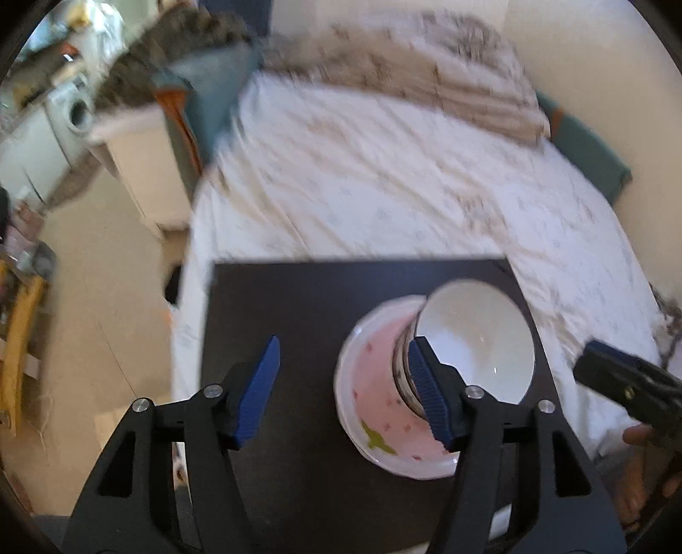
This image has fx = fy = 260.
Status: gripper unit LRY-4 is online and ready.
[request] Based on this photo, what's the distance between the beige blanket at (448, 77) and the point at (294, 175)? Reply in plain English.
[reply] About 813 mm apart.
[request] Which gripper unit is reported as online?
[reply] The gripper unit reported as online is LRY-4.
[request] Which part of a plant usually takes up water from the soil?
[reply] The roots usually take up water from the soil.
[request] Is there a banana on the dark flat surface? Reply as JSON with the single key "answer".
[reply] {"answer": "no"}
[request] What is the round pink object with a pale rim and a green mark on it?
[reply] It is a pink plate or shallow dish.
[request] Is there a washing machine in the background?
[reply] Yes, there is.
